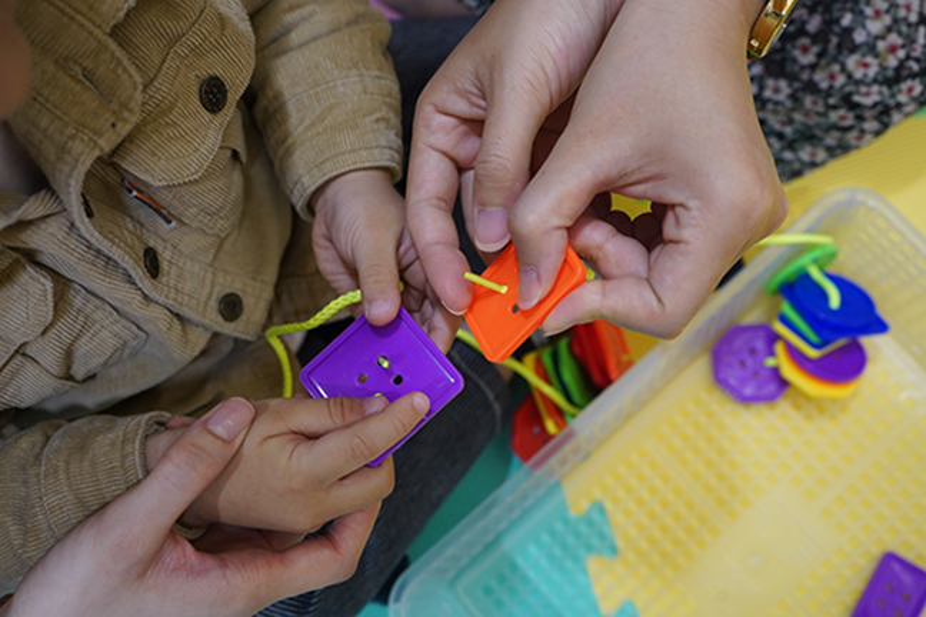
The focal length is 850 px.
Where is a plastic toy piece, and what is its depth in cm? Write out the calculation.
Pixel: (383, 367)
Edge pixels: (306, 364), (462, 376)
Span in pixels = sqrt((462 - 306)^2 + (376 - 364)^2) = 156 px
Actual span ≈ 4.4 cm
Depth = focal length * actual span / span in pixels = 850 * 4.4 / 156 = 24.0 cm
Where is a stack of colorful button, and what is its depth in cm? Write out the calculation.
Pixel: (800, 336)
Edge pixels: (729, 393), (862, 289)
Span in pixels = sqrt((862 - 729)^2 + (393 - 289)^2) = 169 px
Actual span ≈ 6.9 cm
Depth = focal length * actual span / span in pixels = 850 * 6.9 / 169 = 34.7 cm
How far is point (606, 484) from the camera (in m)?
0.352
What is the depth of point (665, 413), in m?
0.361
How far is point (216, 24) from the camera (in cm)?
23.7
